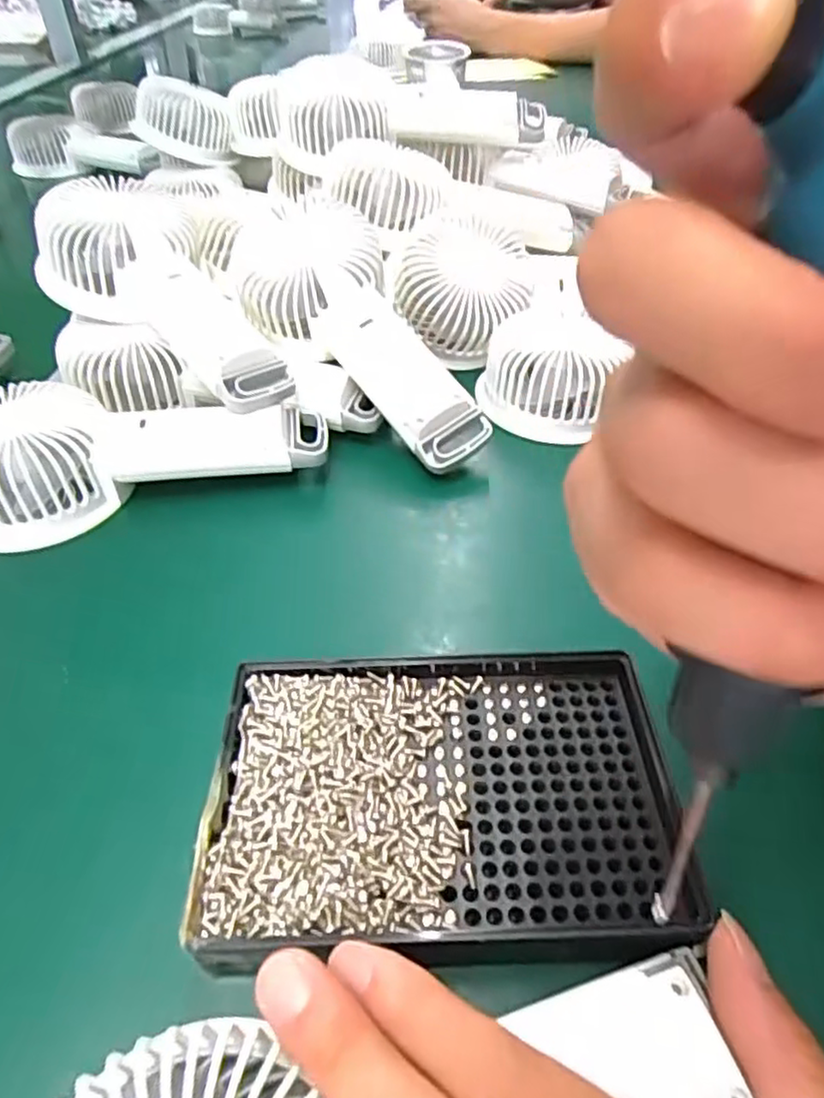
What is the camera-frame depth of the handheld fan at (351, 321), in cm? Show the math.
Edge pixels: (243, 225), (492, 432)
True size across the line of sight ≈ 16.9 cm
Size in the image = √((492 − 243)² + (432 − 225)²) = 324 px
Focal length ≈ 670 px
Distance = focal length × true size / size in the image = 670 × 16.9 / 324 = 34.9 cm
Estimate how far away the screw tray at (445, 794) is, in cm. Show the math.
Edge pixels: (182, 915), (711, 904)
True size across the line of sight ≈ 16.4 cm
Size in the image = √((711 − 182)² + (915 − 904)²) = 529 px
Distance = focal length × true size / size in the image = 670 × 16.4 / 529 = 20.8 cm
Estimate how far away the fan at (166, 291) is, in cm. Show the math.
Edge pixels: (35, 219), (294, 380)
True size across the line of sight ≈ 16.2 cm
Size in the image = √((294 − 35)² + (380 − 219)²) = 305 px
Distance = focal length × true size / size in the image = 670 × 16.2 / 305 = 35.6 cm
